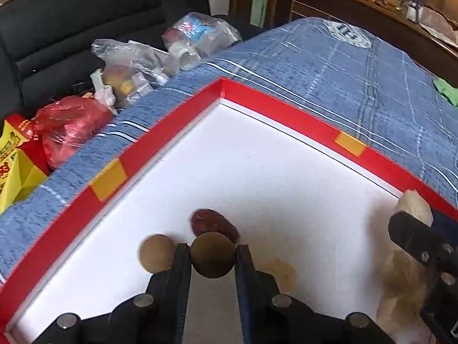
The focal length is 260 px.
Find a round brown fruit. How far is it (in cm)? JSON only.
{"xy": [212, 255], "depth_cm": 10.8}
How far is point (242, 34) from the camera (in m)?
0.870
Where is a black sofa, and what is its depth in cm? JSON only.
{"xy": [27, 40], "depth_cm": 58.4}
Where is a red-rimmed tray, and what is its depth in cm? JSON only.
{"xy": [148, 157], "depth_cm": 17.4}
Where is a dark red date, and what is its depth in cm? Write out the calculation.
Location: (213, 222)
Edge pixels: (190, 220), (236, 228)
Size in pixels = √((236 − 190)² + (228 − 220)²) = 47 px
Actual size ≈ 2.7 cm
Distance from the camera = focal length × actual size ÷ size in pixels = 260 × 2.7 ÷ 47 = 14.9 cm
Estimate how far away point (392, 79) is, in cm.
34.7
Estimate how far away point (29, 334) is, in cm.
10.3
